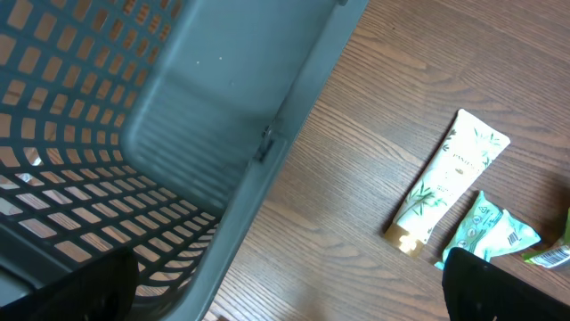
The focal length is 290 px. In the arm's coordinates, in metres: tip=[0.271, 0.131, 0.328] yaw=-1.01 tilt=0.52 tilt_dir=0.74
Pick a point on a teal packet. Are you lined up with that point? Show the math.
Teal packet: pixel (492, 234)
Going straight down, the gripper lands at: (308, 196)
Gap right in the picture ≈ 0.230 m
Gap up in the picture ≈ -0.042 m
Picture right, in the arm's axes = (cos(yaw), sin(yaw)) = (cos(-1.01), sin(-1.01)) = (0.532, -0.847)
Picture up, in the arm's axes = (-sin(yaw), cos(yaw)) = (0.847, 0.532)
Move = gap right × picture right + gap up × picture up = 0.230 × (0.532, -0.847) + (-0.042) × (0.847, 0.532) = (0.087, -0.217) m
Goal = tip + move = (0.271, 0.131) + (0.087, -0.217) = (0.358, -0.086) m
Distance to move = √(0.087² + (-0.217)²) = 0.234 m
Lined up (within 0.02 m)? 0.234 ≥ 0.02, so no
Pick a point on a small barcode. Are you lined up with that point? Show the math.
Small barcode: pixel (513, 237)
Going straight down, the gripper lands at: (308, 196)
Gap right in the picture ≈ 0.259 m
Gap up in the picture ≈ -0.046 m
Picture right, in the arm's axes = (cos(yaw), sin(yaw)) = (cos(-1.01), sin(-1.01)) = (0.532, -0.847)
Picture up, in the arm's axes = (-sin(yaw), cos(yaw)) = (0.847, 0.532)
Move = gap right × picture right + gap up × picture up = 0.259 × (0.532, -0.847) + (-0.046) × (0.847, 0.532) = (0.099, -0.244) m
Goal = tip + move = (0.271, 0.131) + (0.099, -0.244) = (0.370, -0.113) m
Distance to move = √(0.099² + (-0.244)²) = 0.263 m
Lined up (within 0.02 m)? 0.263 ≥ 0.02, so no
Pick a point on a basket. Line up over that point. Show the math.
Basket: pixel (161, 89)
Going straight down, the gripper lands at: (308, 196)
Gap right in the picture ≈ -0.222 m
Gap up in the picture ≈ 0.157 m
Picture right, in the arm's axes = (cos(yaw), sin(yaw)) = (cos(-1.01), sin(-1.01)) = (0.532, -0.847)
Picture up, in the arm's axes = (-sin(yaw), cos(yaw)) = (0.847, 0.532)
Move = gap right × picture right + gap up × picture up = -0.222 × (0.532, -0.847) + 0.157 × (0.847, 0.532) = (0.015, 0.272) m
Goal = tip + move = (0.271, 0.131) + (0.015, 0.272) = (0.286, 0.403) m
Distance to move = √(0.015² + 0.272²) = 0.272 m
Lined up already (within 0.02 m)? 0.272 ≥ 0.02, so no
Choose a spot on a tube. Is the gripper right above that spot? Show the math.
Tube: pixel (474, 144)
Going straight down, the gripper lands at: (308, 196)
Gap right in the picture ≈ 0.221 m
Gap up in the picture ≈ 0.074 m
Picture right, in the arm's axes = (cos(yaw), sin(yaw)) = (cos(-1.01), sin(-1.01)) = (0.532, -0.847)
Picture up, in the arm's axes = (-sin(yaw), cos(yaw)) = (0.847, 0.532)
Move = gap right × picture right + gap up × picture up = 0.221 × (0.532, -0.847) + 0.074 × (0.847, 0.532) = (0.180, -0.148) m
Goal = tip + move = (0.271, 0.131) + (0.180, -0.148) = (0.451, -0.017) m
Distance to move = √(0.180² + (-0.148)²) = 0.233 m
Lined up (within 0.02 m)? 0.233 ≥ 0.02, so no
